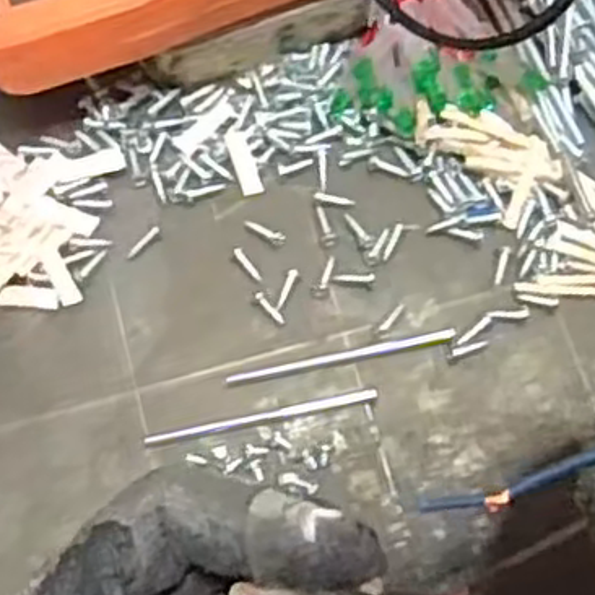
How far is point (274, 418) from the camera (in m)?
0.312
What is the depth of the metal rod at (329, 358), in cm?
32.0
